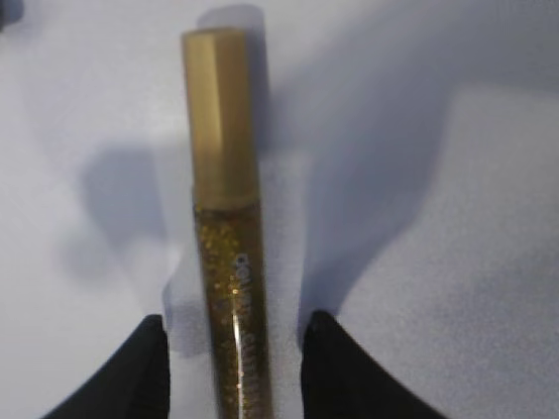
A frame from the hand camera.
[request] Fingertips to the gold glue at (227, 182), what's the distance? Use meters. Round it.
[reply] 0.04
